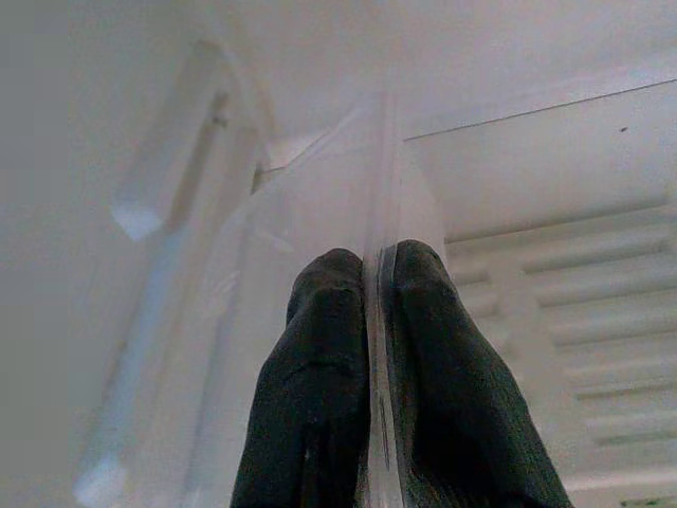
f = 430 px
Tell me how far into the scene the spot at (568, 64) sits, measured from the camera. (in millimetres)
approximately 254 mm
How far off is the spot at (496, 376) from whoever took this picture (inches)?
approximately 2.4 in
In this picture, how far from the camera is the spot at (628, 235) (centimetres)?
approximately 34.3 cm
